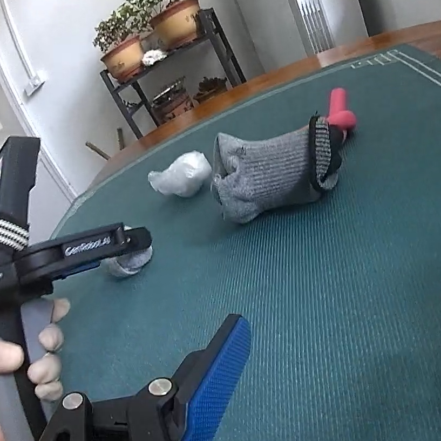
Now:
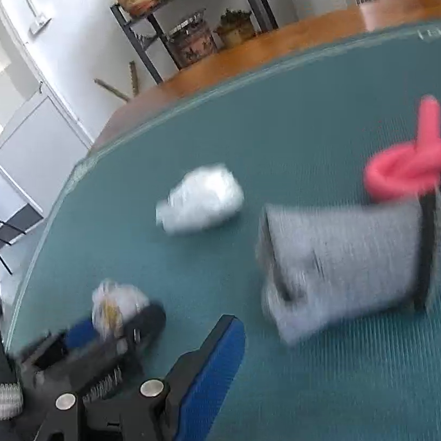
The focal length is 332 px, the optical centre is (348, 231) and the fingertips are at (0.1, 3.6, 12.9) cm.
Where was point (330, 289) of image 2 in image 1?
[253, 168]
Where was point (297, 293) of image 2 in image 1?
[231, 169]
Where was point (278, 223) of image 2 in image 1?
[223, 138]
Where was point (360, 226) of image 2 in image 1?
[274, 139]
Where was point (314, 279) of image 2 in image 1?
[242, 161]
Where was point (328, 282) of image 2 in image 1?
[252, 163]
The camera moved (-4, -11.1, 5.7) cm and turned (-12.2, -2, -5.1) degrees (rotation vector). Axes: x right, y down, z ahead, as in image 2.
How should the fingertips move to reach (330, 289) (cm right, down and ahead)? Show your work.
Same point in image 1: (253, 168)
Lens distortion: small
With the camera's turn undone = (253, 168) rotated by (12.2, 2, 5.1) degrees = (269, 83)
Disparity in y = 83 - 289 = -206 px
Pixels from centre = 83 - 231 = -148 px
Depth = (focal length * move down - pixels from centre * move ahead) / disparity = (332 * (-11.1) - (-148) * 5.7) / (-206) = (-3685.2 - (-843.6)) / (-206) = -2841.6 / (-206) = 13.8 cm
Right of the camera = (x - centre x) * depth / focal length = (330 - 348) * 13.8 / 332 = -0.7 cm
Down from the camera = (y - centre y) * depth / focal length = (289 - 231) * 13.8 / 332 = 2.4 cm
From the fingertips = (right, down, depth) - fingertips = (-0.7, 2.4, 13.8) - (0.1, 3.6, 12.9) = (-0.8, -1.2, 0.9) cm
Between the fingers? maybe
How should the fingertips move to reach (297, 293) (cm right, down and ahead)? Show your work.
Same point in image 1: (231, 169)
Lens distortion: small
With the camera's turn undone = (231, 169) rotated by (12.2, 2, 5.1) degrees = (246, 82)
Disparity in y = 82 - 293 = -211 px
Pixels from centre = 82 - 231 = -149 px
Depth = (focal length * move down - pixels from centre * move ahead) / disparity = (332 * (-11.1) - (-149) * 5.7) / (-211) = (-3685.2 - (-849.3)) / (-211) = -2835.9 / (-211) = 13.4 cm
Right of the camera = (x - centre x) * depth / focal length = (297 - 348) * 13.4 / 332 = -2.1 cm
Down from the camera = (y - centre y) * depth / focal length = (293 - 231) * 13.4 / 332 = 2.5 cm
From the fingertips = (right, down, depth) - fingertips = (-2.1, 2.5, 13.4) - (0.1, 3.6, 12.9) = (-2.2, -1.1, 0.5) cm
Between the fingers? maybe
